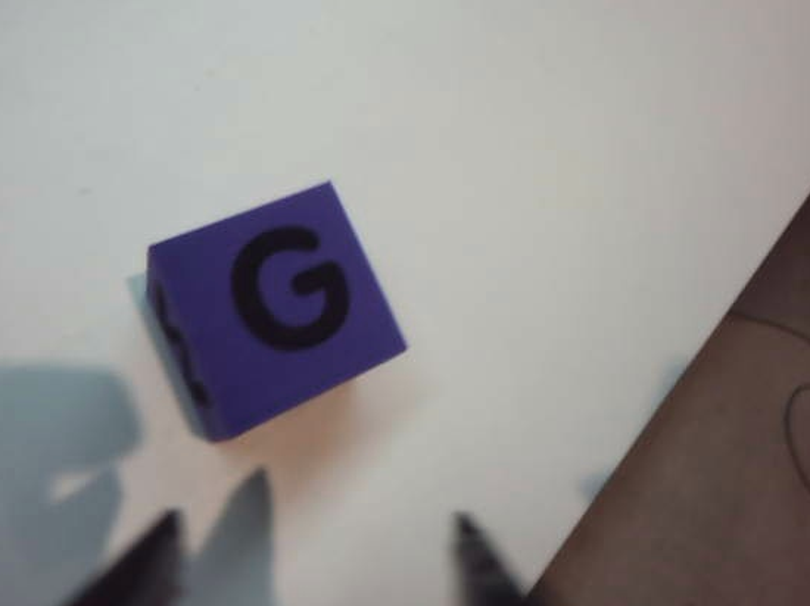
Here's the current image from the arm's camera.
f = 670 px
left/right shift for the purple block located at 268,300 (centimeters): left by 2
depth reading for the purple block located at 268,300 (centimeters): 17
